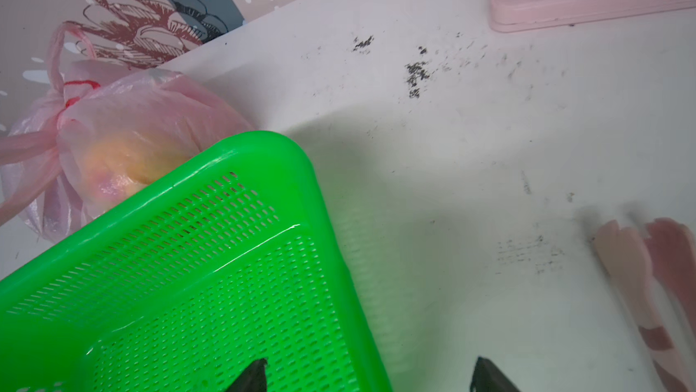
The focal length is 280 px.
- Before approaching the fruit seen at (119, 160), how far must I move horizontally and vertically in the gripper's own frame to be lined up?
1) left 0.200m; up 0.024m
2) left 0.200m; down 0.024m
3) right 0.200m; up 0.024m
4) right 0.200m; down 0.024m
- 1
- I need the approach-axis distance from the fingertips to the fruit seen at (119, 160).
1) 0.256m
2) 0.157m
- 2
